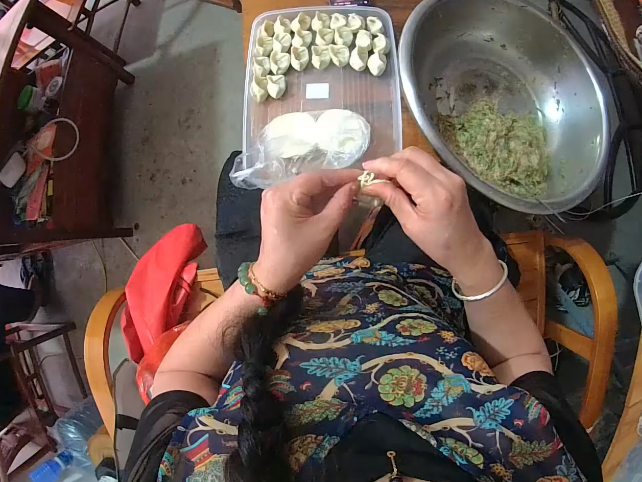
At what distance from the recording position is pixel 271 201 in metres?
0.264

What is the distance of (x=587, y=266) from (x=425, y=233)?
0.499 metres

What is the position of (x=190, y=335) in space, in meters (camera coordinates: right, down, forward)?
(-0.149, 0.105, 0.325)

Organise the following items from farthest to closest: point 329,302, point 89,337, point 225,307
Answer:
point 89,337 → point 329,302 → point 225,307

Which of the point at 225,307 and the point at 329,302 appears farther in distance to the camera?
the point at 329,302

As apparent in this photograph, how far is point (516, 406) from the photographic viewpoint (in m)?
0.191

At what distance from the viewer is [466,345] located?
26.8cm

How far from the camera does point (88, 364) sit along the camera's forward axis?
50.2 cm

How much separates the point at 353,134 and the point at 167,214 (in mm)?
915

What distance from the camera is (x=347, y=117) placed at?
0.441m

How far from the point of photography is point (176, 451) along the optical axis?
0.168 m

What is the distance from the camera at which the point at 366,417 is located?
193mm

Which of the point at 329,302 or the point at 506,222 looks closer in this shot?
the point at 329,302

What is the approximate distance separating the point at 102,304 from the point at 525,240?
0.986 meters

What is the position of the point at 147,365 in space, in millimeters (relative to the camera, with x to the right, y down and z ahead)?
(-314, 216, 470)

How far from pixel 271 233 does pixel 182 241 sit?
0.547 metres

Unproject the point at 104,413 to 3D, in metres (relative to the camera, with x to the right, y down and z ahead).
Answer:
(-0.484, 0.367, 0.491)

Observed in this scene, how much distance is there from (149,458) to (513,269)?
691 mm

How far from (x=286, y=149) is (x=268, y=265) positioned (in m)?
0.252

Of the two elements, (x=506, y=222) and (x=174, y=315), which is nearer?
(x=174, y=315)

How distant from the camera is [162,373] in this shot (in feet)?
1.062

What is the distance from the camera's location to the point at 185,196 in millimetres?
1075

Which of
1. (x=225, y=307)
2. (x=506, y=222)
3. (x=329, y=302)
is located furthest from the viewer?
(x=506, y=222)
